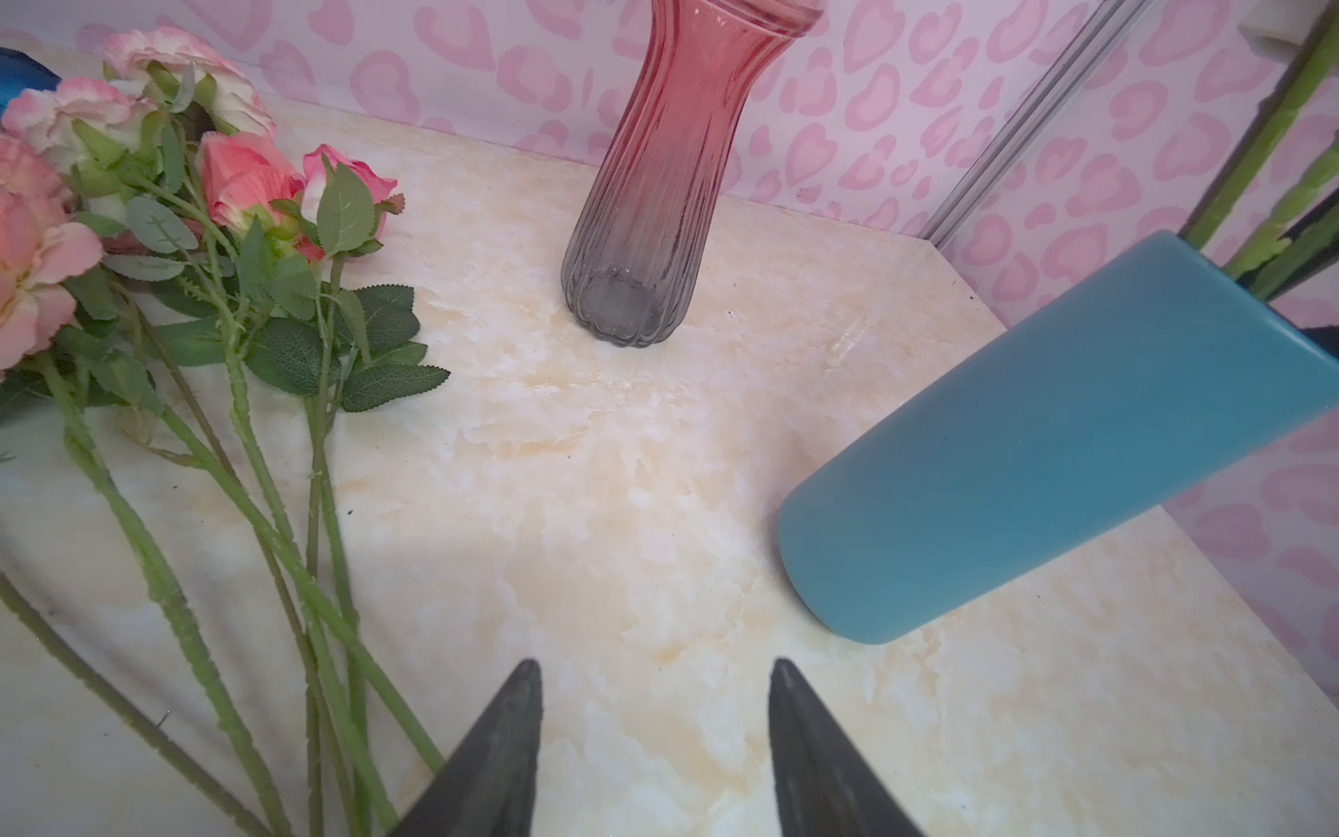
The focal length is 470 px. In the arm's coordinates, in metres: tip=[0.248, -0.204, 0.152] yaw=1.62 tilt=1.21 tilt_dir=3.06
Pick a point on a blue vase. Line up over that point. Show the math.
Blue vase: pixel (1155, 373)
Spot straight below the gripper: (530, 778)
Gap right in the picture ≈ 0.153 m
Gap up in the picture ≈ 0.085 m
Picture right, in the arm's axes = (cos(yaw), sin(yaw)) = (cos(1.62), sin(1.62)) = (-0.049, 0.999)
Picture up, in the arm's axes = (-sin(yaw), cos(yaw)) = (-0.999, -0.049)
Move = gap right * picture right + gap up * picture up = 0.153 * (-0.049, 0.999) + 0.085 * (-0.999, -0.049) = (-0.092, 0.149) m
Target = tip + move = (0.248, -0.204) + (-0.092, 0.149) = (0.156, -0.055) m
Distance to move = sqrt((-0.092)^2 + 0.149^2) = 0.175 m
Lined up before the move (within 0.02 m)? 0.175 >= 0.02, so no
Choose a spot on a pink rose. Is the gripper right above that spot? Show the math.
Pink rose: pixel (174, 47)
Spot straight below the gripper: (530, 778)
Gap right in the picture ≈ -0.276 m
Gap up in the picture ≈ 0.317 m
Picture right, in the arm's axes = (cos(yaw), sin(yaw)) = (cos(1.62), sin(1.62)) = (-0.049, 0.999)
Picture up, in the arm's axes = (-sin(yaw), cos(yaw)) = (-0.999, -0.049)
Move = gap right * picture right + gap up * picture up = -0.276 * (-0.049, 0.999) + 0.317 * (-0.999, -0.049) = (-0.303, -0.291) m
Target = tip + move = (0.248, -0.204) + (-0.303, -0.291) = (-0.055, -0.495) m
Distance to move = sqrt((-0.303)^2 + (-0.291)^2) = 0.420 m
Lined up (within 0.02 m)? 0.420 >= 0.02, so no
